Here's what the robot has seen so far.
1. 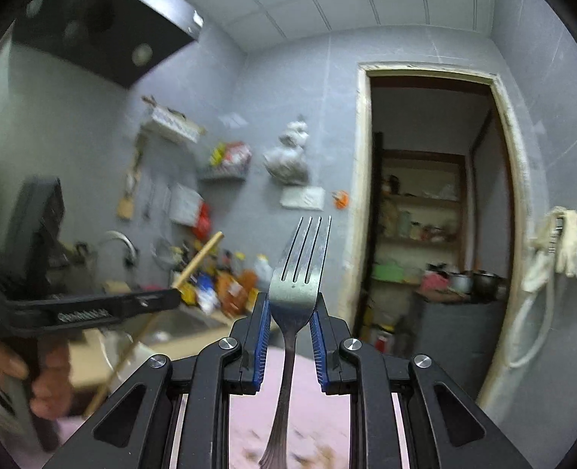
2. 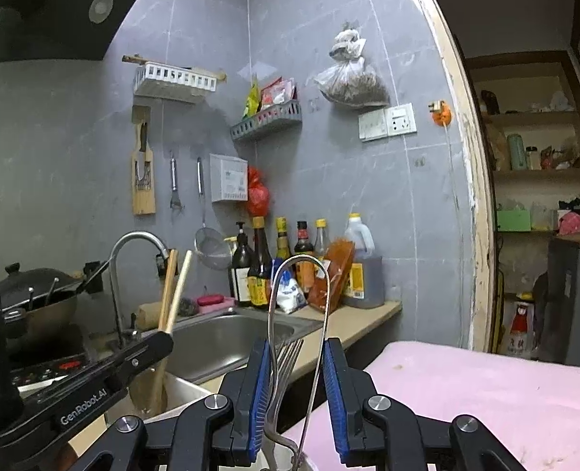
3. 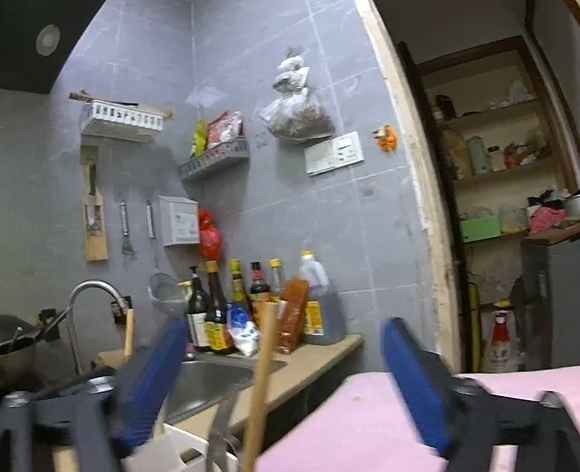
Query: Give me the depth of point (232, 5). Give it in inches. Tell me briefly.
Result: Roughly 42.9 in.
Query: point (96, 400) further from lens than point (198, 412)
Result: nope
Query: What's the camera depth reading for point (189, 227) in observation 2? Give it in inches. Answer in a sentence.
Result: I'd estimate 35.2 in.
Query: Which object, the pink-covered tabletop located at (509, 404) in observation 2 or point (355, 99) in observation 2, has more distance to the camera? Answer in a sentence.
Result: That's point (355, 99) in observation 2.
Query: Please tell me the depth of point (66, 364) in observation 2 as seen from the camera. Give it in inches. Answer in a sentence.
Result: It's 12.7 in away.
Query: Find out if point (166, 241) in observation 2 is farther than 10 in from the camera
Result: yep
